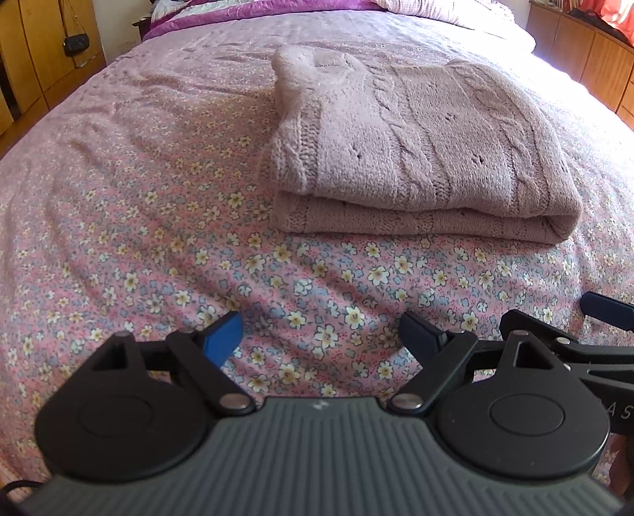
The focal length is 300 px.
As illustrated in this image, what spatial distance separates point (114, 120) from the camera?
296mm

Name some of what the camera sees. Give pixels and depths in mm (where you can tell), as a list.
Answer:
- folded sweater (419, 158): 153 mm
- wooden cabinet (586, 52)
- pink floral sheet (166, 222): 178 mm

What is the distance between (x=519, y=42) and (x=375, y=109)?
1551 millimetres

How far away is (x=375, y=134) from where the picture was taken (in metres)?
0.153

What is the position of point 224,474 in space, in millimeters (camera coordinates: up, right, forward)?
(-41, -17, 38)

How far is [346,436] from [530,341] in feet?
0.225

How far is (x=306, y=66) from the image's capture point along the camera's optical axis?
202 millimetres

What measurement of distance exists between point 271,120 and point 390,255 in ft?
0.561

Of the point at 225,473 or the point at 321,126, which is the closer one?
the point at 225,473

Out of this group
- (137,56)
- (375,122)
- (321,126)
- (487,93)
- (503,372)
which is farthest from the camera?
(137,56)

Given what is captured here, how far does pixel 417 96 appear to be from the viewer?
0.192 meters

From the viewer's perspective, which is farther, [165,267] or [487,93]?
[487,93]

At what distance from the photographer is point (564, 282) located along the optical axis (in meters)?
0.159

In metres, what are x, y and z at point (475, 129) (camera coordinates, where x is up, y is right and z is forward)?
(0.075, 0.101, 0.165)

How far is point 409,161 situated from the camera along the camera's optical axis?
15.1 centimetres

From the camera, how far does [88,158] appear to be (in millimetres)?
235

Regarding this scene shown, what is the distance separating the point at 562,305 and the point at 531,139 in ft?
0.385

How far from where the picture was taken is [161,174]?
8.12 inches
